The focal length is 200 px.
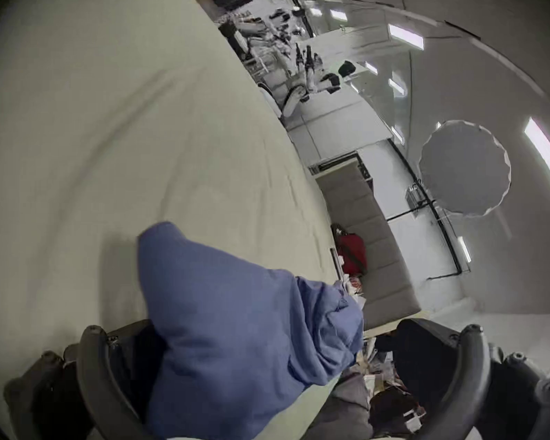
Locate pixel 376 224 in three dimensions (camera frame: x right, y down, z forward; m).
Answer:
(0.620, 0.023, 1.101)

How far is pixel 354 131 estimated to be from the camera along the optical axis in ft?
9.207

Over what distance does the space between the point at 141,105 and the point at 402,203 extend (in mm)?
7144

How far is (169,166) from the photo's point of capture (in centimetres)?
13.4

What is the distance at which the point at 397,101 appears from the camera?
626.8cm

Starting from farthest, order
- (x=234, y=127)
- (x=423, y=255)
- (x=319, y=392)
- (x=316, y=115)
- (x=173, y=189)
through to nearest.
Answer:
(x=423, y=255) → (x=316, y=115) → (x=234, y=127) → (x=319, y=392) → (x=173, y=189)

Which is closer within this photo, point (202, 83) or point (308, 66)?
point (202, 83)

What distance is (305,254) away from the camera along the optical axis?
40.1cm

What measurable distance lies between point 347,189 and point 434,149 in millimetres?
914

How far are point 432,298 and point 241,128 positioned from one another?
6719 millimetres

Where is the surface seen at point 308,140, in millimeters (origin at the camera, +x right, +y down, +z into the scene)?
(564, -1359, 3145)

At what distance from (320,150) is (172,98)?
3.101 metres

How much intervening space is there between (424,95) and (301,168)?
748.3cm

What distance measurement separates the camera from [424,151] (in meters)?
1.296

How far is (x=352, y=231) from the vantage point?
1153mm

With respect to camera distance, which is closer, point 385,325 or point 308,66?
point 385,325

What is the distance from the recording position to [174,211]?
124 mm

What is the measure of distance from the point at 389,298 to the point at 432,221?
608.5 cm

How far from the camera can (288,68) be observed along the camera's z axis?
291.4cm

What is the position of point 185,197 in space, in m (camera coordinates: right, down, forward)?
(-0.068, -0.018, 0.140)

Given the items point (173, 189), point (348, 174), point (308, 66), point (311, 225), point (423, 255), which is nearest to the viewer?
point (173, 189)

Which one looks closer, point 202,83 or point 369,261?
point 202,83

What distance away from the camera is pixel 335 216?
1.253 meters
